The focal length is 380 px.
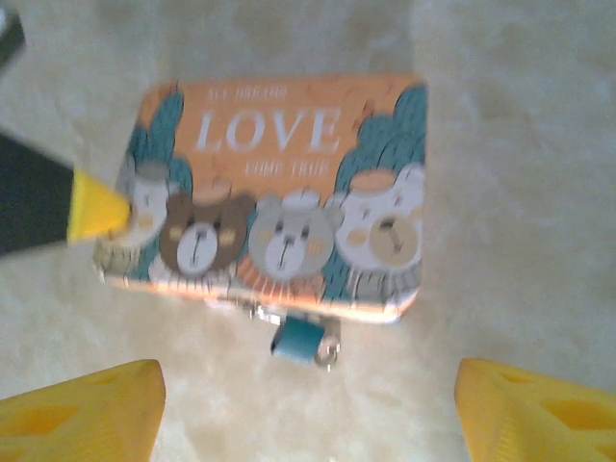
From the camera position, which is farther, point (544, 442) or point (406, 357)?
point (406, 357)

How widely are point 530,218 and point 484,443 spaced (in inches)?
7.61

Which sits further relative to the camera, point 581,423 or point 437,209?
point 437,209

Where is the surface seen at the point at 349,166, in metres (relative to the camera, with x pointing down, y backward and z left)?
(-0.034, -0.192, -0.021)

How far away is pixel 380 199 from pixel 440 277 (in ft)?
0.273

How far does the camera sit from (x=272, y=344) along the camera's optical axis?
221 mm

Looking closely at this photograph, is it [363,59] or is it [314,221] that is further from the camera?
[363,59]

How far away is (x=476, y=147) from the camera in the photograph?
259 millimetres

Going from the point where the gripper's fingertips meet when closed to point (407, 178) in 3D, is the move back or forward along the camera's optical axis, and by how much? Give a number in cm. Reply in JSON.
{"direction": "forward", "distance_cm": 9.0}

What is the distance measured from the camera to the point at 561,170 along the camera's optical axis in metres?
0.241

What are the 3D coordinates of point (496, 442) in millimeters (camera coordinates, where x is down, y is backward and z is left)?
(42, -76, -38)

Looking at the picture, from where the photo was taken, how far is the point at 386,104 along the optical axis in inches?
7.85

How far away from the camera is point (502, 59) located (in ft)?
0.909

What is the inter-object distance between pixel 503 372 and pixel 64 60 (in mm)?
469

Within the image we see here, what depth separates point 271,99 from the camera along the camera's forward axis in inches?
8.52

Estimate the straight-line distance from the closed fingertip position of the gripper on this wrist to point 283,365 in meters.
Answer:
0.153

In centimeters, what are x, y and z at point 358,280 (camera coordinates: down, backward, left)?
(2.1, -17.2, -2.3)

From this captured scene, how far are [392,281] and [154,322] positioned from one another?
7.07 inches

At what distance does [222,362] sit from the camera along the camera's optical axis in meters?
0.246

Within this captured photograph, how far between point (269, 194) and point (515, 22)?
0.800 feet

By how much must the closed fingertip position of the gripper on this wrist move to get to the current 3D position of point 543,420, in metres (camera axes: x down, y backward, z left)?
(-0.004, 0.030, -0.039)

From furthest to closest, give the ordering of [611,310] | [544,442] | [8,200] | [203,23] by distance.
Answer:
[203,23], [611,310], [8,200], [544,442]

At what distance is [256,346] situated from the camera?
24.5 cm

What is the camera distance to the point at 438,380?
0.217 metres

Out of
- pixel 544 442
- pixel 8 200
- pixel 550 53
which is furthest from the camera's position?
pixel 550 53

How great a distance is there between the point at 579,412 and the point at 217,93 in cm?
22.2

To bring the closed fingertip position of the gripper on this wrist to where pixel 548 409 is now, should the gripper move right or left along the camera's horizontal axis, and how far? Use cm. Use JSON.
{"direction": "right", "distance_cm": 4.4}
